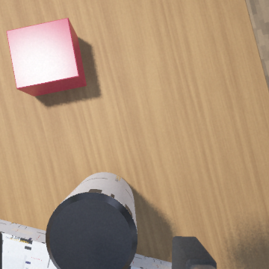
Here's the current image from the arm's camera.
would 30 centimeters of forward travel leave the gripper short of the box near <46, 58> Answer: No.
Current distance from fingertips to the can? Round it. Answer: 9 centimeters.
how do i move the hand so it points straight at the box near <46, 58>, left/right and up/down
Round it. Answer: Left 5 centimeters and up 12 centimeters.
